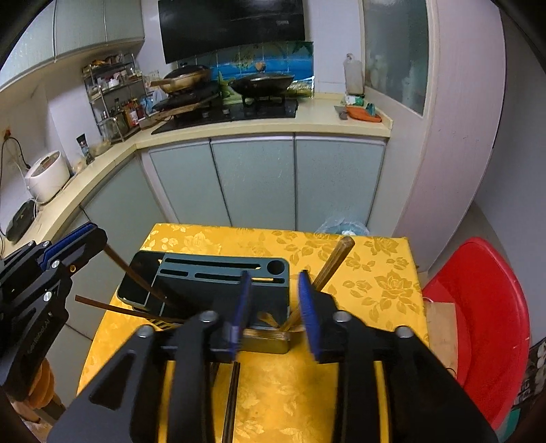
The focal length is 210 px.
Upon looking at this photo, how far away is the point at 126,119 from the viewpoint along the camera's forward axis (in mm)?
955

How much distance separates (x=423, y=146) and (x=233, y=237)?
57.7 cm

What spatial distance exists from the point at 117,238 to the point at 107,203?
0.176m

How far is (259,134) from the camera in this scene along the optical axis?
2.596 feet

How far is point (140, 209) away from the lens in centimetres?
97.1

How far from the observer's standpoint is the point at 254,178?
0.941 meters

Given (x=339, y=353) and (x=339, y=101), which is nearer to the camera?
(x=339, y=353)

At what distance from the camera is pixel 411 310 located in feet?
0.992

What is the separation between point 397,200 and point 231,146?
2.282 ft

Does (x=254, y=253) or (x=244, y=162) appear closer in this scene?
(x=254, y=253)

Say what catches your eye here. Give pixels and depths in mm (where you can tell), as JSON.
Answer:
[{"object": "dark green holder", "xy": [225, 290]}, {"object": "yellow table", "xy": [375, 283], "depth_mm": 358}]

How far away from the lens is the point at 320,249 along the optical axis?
1.413 feet

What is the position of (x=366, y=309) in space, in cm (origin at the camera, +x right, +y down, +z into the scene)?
(16.6, 14.8, 32.3)

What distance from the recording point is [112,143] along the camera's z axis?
3.063 ft

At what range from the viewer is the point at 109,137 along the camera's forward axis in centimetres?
90.4

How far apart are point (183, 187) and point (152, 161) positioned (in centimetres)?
22.9

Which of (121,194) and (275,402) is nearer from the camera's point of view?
(275,402)

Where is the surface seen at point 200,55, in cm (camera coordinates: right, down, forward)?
(-45.3, -107.7, 93.7)
